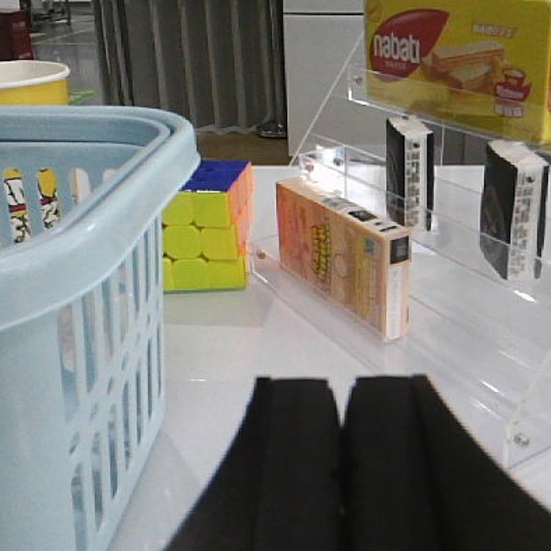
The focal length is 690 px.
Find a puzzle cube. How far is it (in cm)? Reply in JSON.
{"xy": [205, 222], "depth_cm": 55.1}
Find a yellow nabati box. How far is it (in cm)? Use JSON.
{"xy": [473, 41], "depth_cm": 47.2}
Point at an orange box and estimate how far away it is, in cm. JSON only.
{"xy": [343, 257], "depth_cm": 51.2}
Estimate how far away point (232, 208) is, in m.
0.554
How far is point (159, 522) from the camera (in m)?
0.351
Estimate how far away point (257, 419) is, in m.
0.100
